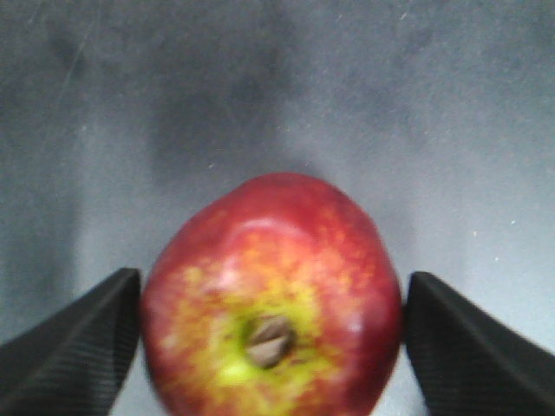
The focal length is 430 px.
Query: The dark red apple within 0.01 meters of the fingers' ends? Answer in JSON.
Result: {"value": false}
